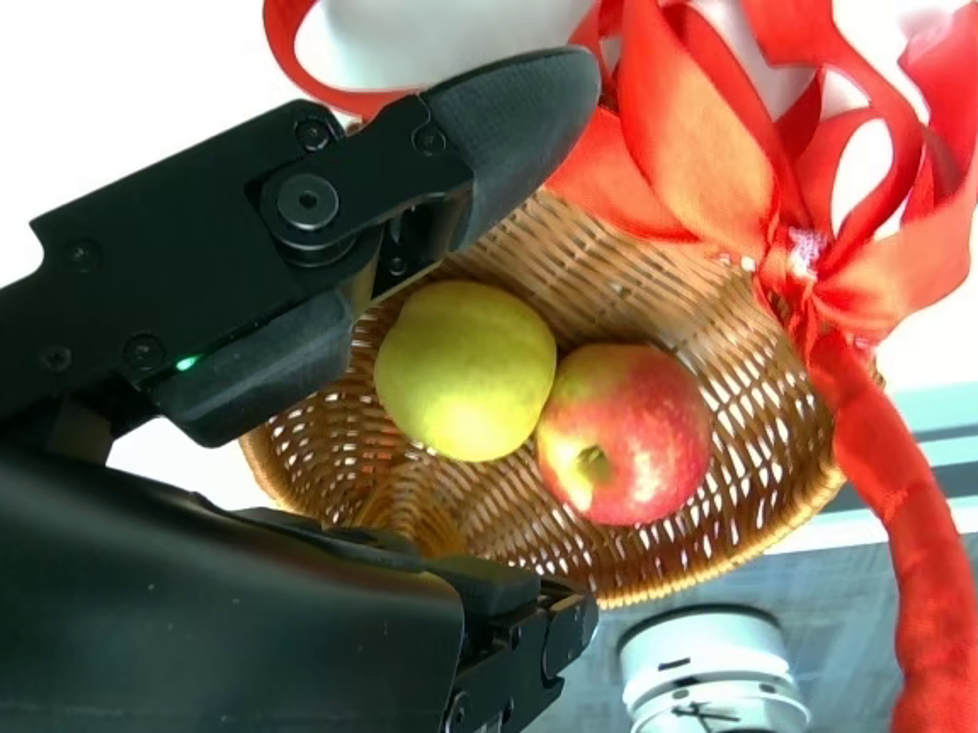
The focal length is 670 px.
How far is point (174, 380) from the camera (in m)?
0.07
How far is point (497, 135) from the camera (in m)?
0.09
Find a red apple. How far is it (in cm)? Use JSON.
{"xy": [626, 431], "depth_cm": 21.9}
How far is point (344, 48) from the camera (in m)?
0.20
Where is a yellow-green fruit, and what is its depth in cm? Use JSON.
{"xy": [463, 369], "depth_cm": 21.6}
